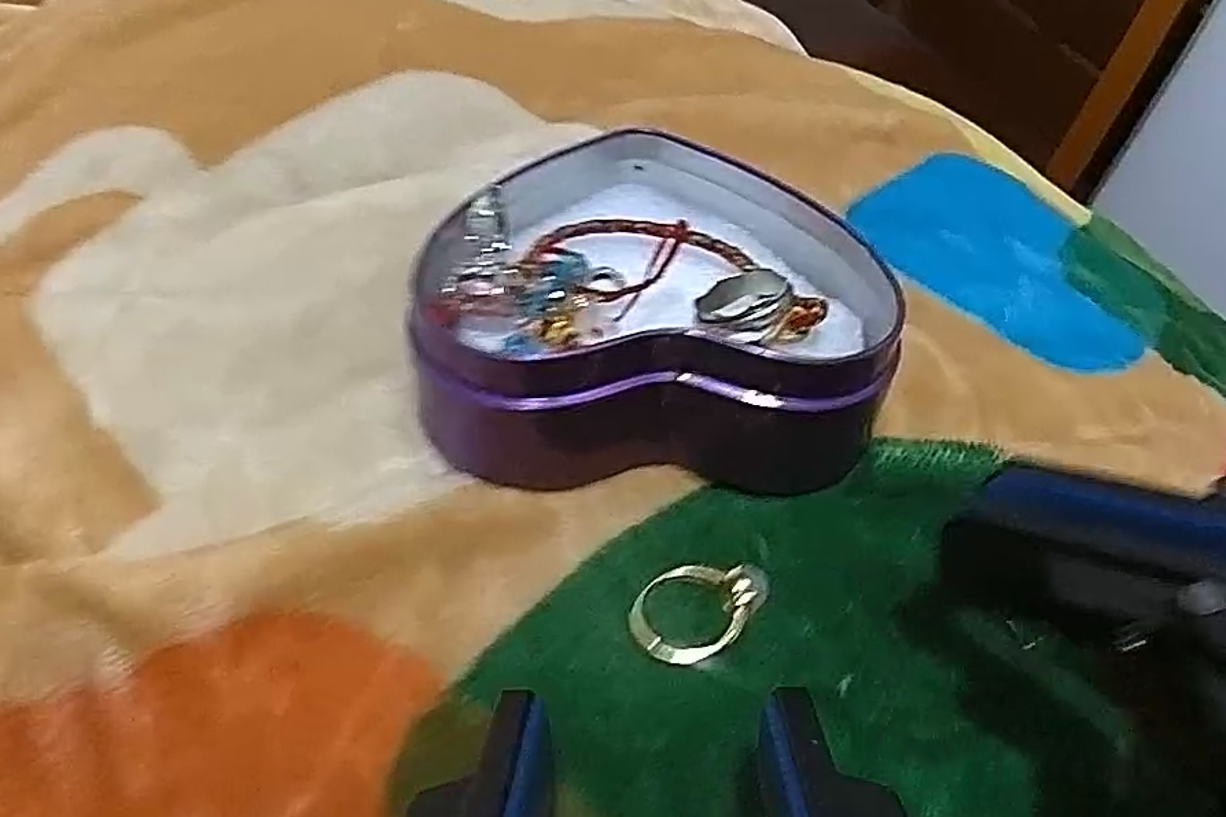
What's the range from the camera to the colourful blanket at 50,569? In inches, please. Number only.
4.9
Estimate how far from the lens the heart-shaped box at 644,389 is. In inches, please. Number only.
6.1
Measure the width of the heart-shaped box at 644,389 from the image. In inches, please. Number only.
3.9
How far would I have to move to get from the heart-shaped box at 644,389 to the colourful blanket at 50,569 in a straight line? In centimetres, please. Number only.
11.8
